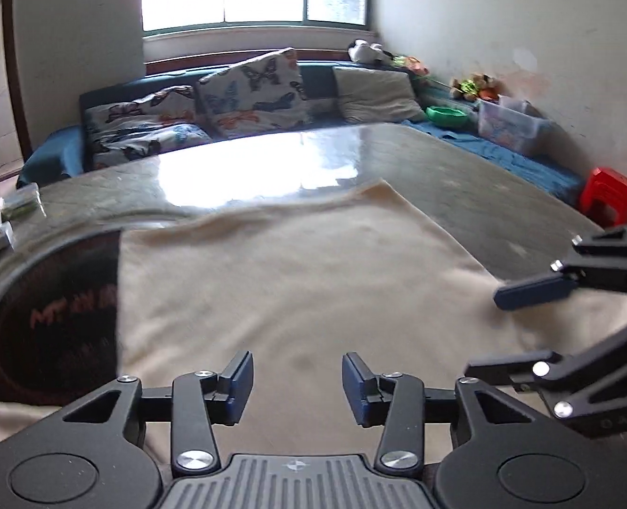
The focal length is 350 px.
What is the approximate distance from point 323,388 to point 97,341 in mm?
161

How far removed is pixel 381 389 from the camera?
0.339ft

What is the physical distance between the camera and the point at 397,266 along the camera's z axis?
0.276 m

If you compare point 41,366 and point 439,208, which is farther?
point 439,208

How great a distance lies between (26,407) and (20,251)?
0.230 m

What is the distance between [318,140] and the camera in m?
0.579

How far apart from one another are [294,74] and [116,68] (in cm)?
105.7

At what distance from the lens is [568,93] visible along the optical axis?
1.501 m

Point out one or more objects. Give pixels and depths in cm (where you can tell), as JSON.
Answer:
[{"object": "round dark hob", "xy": [51, 320], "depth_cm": 22.0}, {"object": "cream-coloured garment", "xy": [296, 283], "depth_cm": 25.7}, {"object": "red stool", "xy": [609, 196]}]

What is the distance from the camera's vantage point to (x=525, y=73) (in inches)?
67.98

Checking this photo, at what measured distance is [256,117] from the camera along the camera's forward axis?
72.71 inches

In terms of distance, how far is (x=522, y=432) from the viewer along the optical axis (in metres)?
0.062

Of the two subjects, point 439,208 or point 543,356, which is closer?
point 543,356

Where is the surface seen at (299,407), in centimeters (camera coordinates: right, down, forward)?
(-0.7, 7.9, 17.1)

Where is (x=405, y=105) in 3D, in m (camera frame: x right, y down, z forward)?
(0.621, -1.004, 2.157)

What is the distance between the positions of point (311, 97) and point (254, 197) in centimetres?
195.1

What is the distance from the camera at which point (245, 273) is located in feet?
0.872

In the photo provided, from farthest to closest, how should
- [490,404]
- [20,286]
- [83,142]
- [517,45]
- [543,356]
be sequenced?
[517,45] → [83,142] → [20,286] → [543,356] → [490,404]
